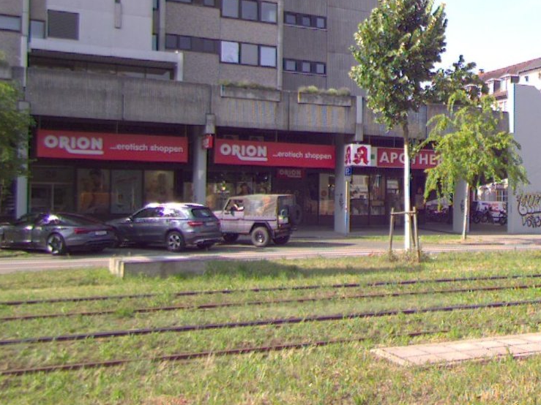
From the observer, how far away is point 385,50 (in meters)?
16.2

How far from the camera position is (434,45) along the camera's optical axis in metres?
16.8

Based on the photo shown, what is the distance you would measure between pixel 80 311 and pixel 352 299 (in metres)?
3.34

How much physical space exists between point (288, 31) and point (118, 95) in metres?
26.5

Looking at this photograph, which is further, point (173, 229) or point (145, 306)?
point (173, 229)

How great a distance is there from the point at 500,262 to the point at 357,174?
38073mm

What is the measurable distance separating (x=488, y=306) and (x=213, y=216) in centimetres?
1983

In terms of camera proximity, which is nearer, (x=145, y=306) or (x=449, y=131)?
(x=145, y=306)

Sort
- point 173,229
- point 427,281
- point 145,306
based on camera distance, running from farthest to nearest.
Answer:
point 173,229, point 427,281, point 145,306

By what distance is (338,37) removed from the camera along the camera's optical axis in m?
57.7

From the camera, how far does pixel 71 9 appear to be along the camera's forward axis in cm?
4234

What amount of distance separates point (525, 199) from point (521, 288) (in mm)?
30454

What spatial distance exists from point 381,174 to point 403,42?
27.6 metres

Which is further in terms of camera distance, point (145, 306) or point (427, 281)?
point (427, 281)

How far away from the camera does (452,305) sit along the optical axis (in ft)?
29.8

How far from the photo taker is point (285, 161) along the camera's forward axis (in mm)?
42091

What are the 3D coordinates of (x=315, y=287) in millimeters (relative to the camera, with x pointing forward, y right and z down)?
(11308, 705, 1265)

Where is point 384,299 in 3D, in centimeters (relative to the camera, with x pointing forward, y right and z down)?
(963, 152, 126)

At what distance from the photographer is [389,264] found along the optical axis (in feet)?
46.9

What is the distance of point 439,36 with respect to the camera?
16.8m

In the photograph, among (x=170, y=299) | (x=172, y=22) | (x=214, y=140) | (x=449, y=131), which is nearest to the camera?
(x=170, y=299)

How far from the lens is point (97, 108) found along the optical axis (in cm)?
3233

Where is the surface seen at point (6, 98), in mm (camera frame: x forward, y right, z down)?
(26443, -8418, -3344)
